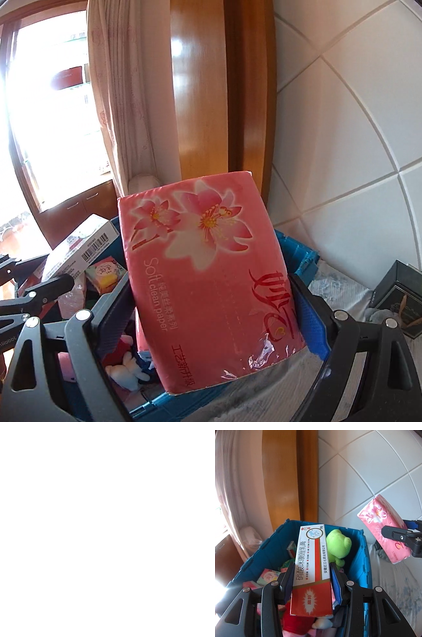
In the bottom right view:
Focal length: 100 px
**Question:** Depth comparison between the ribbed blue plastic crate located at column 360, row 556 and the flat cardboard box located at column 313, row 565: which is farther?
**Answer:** The ribbed blue plastic crate is the farther one.

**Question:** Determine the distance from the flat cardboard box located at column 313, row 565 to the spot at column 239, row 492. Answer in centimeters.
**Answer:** Just about 133.6 cm.

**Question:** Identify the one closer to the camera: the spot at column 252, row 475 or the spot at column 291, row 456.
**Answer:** The spot at column 291, row 456.

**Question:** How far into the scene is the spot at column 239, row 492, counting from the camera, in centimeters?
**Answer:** Approximately 83.6 cm.

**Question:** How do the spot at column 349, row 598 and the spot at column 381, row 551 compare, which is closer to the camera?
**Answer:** The spot at column 349, row 598 is closer to the camera.

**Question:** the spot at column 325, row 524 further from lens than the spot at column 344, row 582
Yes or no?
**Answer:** Yes

